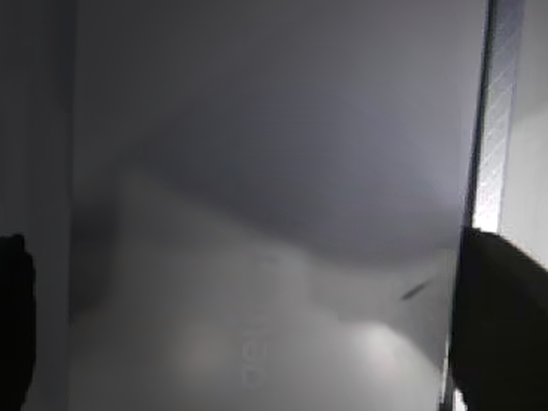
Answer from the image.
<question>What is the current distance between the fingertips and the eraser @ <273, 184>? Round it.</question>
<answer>The Euclidean distance from the gripper fingertips to the eraser @ <273, 184> is 2 centimeters.</answer>
